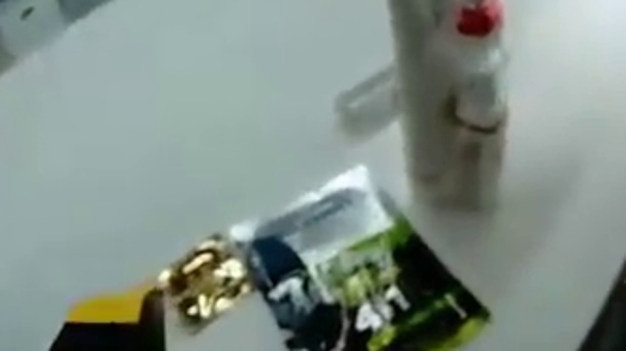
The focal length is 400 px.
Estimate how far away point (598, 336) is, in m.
0.197
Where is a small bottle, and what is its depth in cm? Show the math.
Position in the image: (477, 53)
Edge pixels: (456, 86), (505, 87)
Size in pixels = √((505 − 456)² + (87 − 86)²) = 49 px
Actual size ≈ 2.7 cm
Depth = focal length × actual size / size in pixels = 400 × 2.7 / 49 = 22.0 cm
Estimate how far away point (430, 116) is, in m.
0.230
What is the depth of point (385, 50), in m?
0.458
